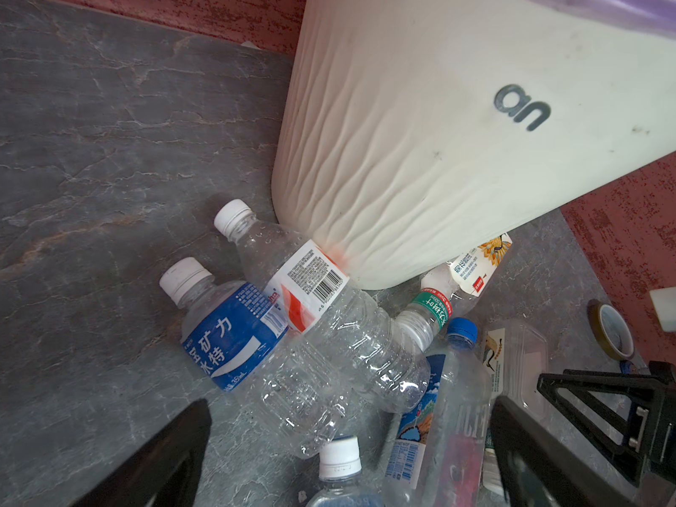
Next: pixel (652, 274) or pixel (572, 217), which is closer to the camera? pixel (652, 274)
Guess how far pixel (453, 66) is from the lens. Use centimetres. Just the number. 11.3
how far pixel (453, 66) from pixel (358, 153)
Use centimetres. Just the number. 7.0
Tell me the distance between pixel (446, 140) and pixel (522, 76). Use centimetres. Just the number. 3.8
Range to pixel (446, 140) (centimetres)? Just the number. 13.6
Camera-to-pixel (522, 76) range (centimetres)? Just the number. 10.4
